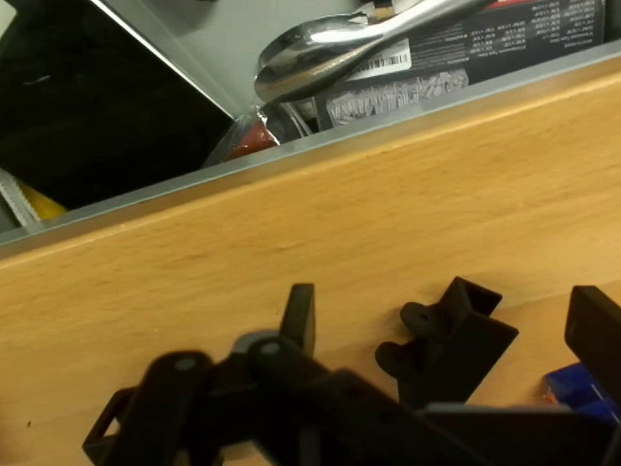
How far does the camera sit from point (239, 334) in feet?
0.978

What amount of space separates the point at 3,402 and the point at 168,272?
16.2 centimetres

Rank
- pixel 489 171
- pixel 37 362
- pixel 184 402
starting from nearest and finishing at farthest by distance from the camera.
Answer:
pixel 184 402 < pixel 489 171 < pixel 37 362

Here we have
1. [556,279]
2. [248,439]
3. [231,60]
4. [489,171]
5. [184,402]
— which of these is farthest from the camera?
[231,60]

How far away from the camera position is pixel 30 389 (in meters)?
0.330

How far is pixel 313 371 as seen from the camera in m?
0.105

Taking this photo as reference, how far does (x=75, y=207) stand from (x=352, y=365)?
26.0 cm

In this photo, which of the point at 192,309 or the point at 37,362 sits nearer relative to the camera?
the point at 192,309

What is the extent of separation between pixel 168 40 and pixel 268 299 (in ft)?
0.727

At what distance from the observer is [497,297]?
0.264 m

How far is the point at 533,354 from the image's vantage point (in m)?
0.286

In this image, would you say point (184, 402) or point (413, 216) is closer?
point (184, 402)

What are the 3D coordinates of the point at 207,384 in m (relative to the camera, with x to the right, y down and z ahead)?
(-0.022, 0.033, 0.106)

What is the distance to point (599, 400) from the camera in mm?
259

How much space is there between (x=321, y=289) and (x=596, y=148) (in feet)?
0.540

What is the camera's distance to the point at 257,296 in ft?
0.933

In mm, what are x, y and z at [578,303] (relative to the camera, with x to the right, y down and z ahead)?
(86, 23, 145)

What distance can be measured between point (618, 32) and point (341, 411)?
0.344 metres

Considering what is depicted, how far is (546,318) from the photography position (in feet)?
0.897

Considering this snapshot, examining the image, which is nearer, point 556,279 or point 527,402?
point 556,279

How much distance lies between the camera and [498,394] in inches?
11.93

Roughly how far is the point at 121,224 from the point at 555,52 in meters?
0.305

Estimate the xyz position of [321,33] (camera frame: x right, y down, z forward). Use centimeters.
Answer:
(0.8, -13.7, 32.8)
